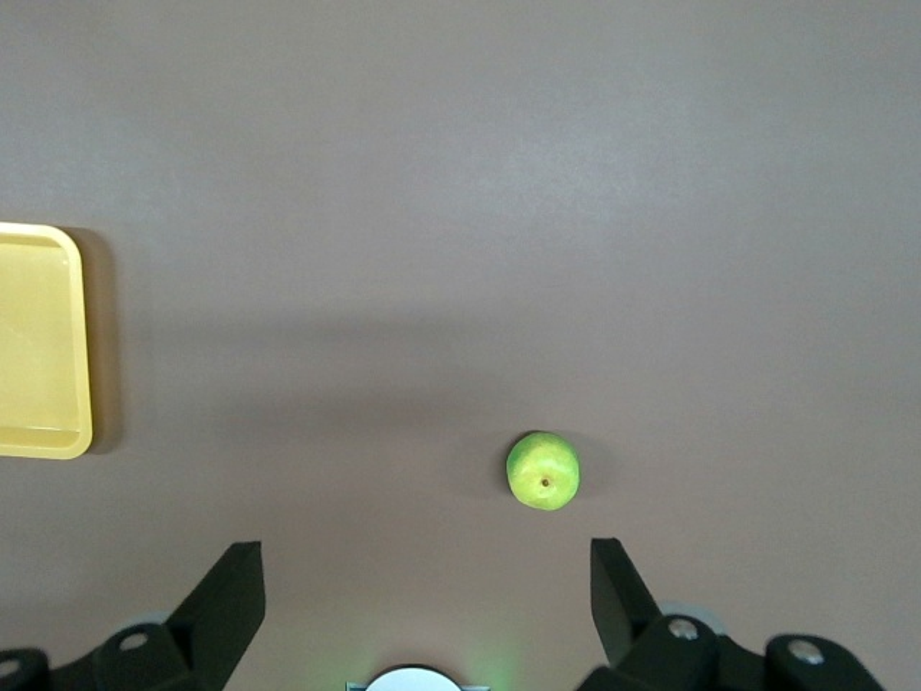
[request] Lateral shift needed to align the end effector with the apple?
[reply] right: 3.9 in
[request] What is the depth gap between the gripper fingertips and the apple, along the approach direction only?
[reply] 16.5 in
